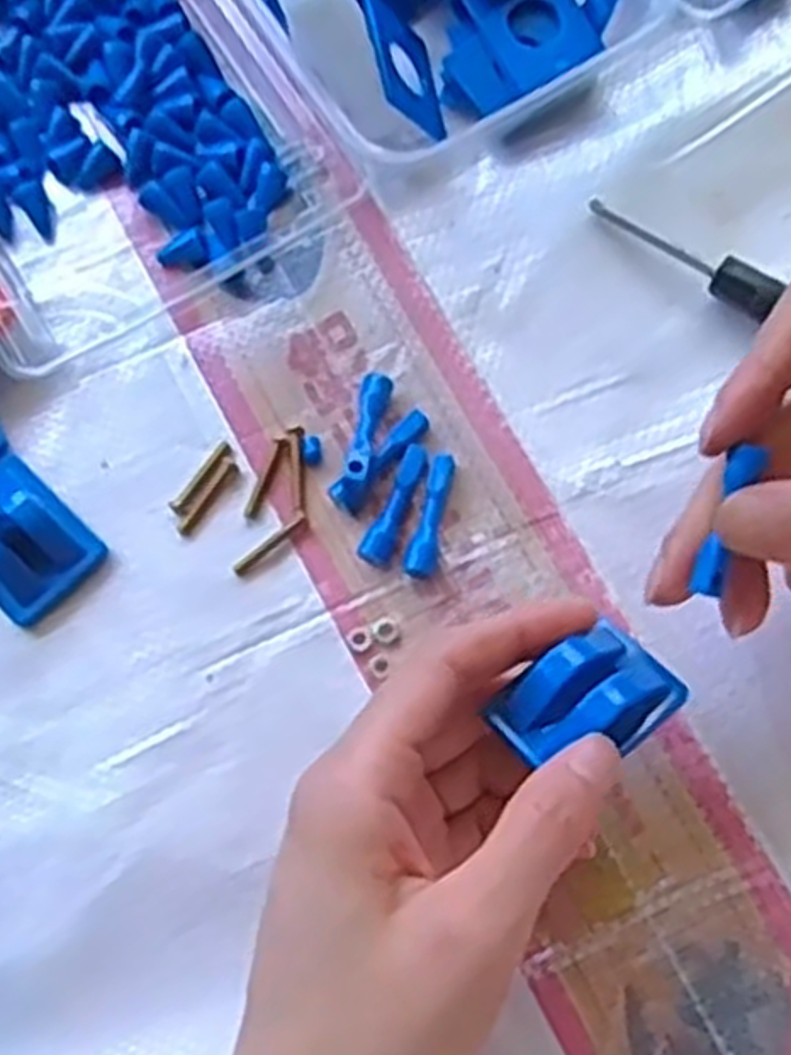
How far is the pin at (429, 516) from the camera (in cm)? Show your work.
Edge pixels: (439, 452), (418, 580)
Real size ≈ 3.8 cm
Size in the image = sqrt((439 - 418)^2 + (580 - 452)^2) = 130 px
Focal length ≈ 1240 px
Depth = focal length * real size / size in the image = 1240 * 3.8 / 130 = 36.2 cm
